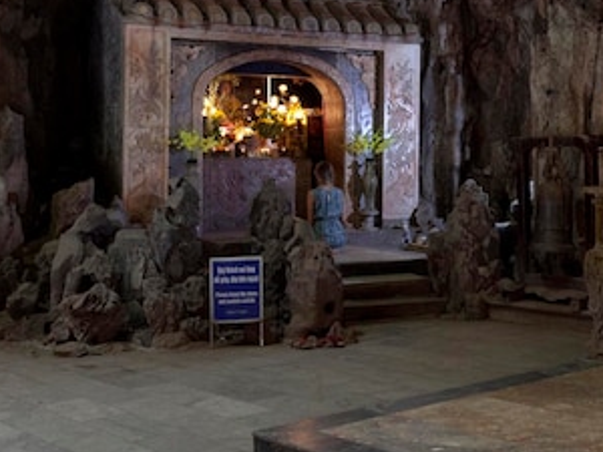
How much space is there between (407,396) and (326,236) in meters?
6.96

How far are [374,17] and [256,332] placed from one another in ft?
29.8

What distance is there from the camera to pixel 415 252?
13.9 metres

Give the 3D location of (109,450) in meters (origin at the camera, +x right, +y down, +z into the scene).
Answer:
(-1.15, 1.36, 6.13)

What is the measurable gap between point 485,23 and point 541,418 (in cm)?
1290

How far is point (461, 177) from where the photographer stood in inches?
736

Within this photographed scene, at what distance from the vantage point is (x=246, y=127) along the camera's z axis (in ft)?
62.1

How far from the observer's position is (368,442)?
5624 millimetres

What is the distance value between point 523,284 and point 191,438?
253 inches

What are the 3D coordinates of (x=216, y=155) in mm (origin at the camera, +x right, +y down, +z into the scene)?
(-1528, -1281, 17834)

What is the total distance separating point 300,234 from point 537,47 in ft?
21.6

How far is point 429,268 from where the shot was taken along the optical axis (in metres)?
12.5

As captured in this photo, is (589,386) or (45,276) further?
(45,276)

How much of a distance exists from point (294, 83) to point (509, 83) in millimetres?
4934

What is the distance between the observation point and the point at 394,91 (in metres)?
17.7

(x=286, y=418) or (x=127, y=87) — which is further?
(x=127, y=87)

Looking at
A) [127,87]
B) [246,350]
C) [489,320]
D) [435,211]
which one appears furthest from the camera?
[435,211]

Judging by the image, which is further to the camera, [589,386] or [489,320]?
[489,320]

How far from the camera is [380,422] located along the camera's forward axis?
608cm

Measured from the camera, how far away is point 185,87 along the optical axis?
16.2m

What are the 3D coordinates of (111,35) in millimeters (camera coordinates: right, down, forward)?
(-3117, -3166, 16386)

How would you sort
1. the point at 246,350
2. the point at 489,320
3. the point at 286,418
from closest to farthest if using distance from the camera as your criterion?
the point at 286,418 < the point at 246,350 < the point at 489,320

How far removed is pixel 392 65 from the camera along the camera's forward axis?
1760cm
